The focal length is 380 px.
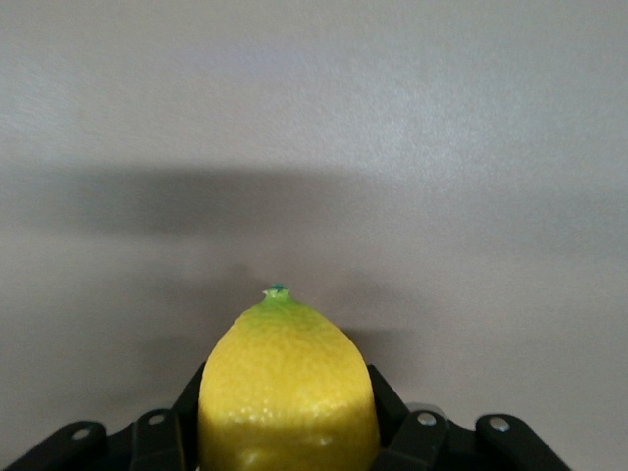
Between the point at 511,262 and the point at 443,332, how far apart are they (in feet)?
0.150

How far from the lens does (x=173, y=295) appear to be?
0.178 metres

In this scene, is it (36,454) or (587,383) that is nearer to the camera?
(36,454)

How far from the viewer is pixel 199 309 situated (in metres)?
0.180

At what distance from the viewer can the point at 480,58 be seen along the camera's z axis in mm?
159

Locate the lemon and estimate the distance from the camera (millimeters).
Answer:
(287,393), 107 millimeters

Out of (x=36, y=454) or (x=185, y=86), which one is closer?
(x=36, y=454)

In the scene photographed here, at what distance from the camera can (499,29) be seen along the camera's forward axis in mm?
157

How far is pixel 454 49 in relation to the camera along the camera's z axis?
15.8cm

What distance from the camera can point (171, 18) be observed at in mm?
156

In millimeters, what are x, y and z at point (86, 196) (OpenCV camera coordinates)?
(-103, -18, 169)

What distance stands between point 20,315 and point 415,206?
7.62 inches

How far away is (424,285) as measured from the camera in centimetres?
17.8

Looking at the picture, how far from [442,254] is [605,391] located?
112 mm

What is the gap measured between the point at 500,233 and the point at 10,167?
0.222 meters

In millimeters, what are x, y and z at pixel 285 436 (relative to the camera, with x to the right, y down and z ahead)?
(-8, 54, 102)

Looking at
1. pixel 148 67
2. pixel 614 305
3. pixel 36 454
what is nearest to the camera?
pixel 36 454

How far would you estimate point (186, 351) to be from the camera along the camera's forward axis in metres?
0.184
